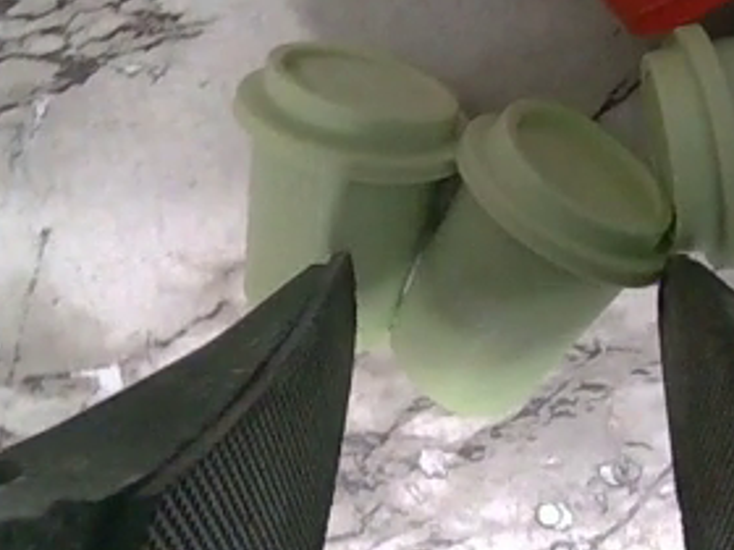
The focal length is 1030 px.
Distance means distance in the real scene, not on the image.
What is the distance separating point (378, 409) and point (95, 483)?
0.381ft

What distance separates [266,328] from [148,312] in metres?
0.087

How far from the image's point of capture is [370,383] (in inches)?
7.50

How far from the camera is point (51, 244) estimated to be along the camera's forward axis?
201 millimetres

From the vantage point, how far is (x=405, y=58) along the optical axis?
0.172 m

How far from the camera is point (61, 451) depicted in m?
0.086

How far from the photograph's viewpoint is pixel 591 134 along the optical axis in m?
0.153

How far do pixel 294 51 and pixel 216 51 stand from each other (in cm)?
2.9

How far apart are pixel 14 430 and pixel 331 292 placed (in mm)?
107

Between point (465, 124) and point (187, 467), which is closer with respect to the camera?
point (187, 467)

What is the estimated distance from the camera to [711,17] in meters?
0.155

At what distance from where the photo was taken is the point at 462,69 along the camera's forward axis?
17.0cm

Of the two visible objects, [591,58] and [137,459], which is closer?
[137,459]

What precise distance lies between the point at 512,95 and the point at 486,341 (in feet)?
0.141

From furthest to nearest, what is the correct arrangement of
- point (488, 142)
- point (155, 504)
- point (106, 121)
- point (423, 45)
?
point (106, 121)
point (423, 45)
point (488, 142)
point (155, 504)

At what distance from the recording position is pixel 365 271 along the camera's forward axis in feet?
0.519

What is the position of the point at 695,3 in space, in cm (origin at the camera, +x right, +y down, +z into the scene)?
(4.5, -3.7, 13.4)

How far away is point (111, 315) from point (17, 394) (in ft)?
0.088

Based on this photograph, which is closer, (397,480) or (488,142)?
(488,142)

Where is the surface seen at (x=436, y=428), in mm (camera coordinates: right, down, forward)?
(13, 27, 189)

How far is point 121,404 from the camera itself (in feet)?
0.322

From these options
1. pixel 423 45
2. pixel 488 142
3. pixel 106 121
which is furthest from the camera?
pixel 106 121

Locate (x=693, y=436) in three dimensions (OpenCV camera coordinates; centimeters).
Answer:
(3.8, 1.9, 11.8)
